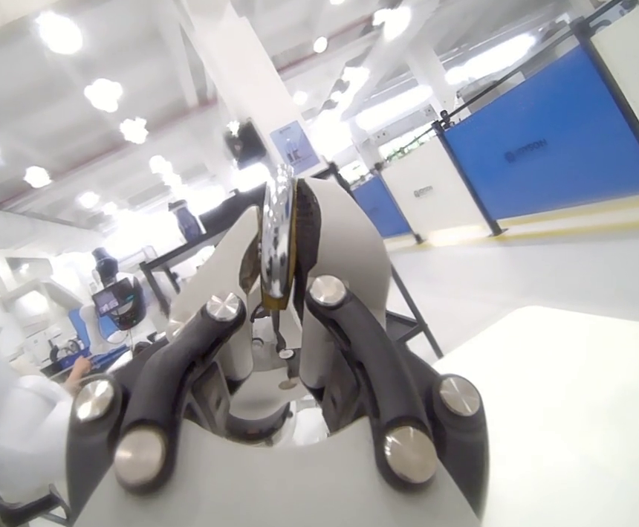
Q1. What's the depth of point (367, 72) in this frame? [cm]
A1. 555.0 cm

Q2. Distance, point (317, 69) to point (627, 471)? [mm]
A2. 5825 mm

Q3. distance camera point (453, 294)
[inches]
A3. 108.2 in

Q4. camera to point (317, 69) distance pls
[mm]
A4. 5216 mm

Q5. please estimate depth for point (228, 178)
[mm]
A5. 5773 mm

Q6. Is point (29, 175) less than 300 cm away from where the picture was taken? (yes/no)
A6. no

